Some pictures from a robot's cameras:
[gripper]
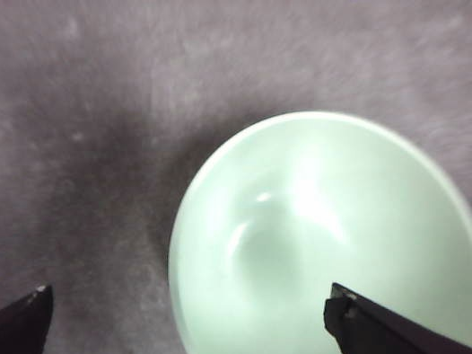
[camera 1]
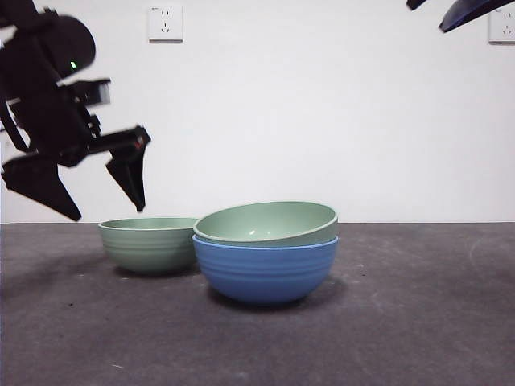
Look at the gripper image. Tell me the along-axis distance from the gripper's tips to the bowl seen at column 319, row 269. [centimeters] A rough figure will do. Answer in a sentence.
The approach depth from the fingertips to the bowl seen at column 319, row 269 is about 8 centimeters.
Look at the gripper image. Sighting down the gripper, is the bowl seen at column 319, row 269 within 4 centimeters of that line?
No
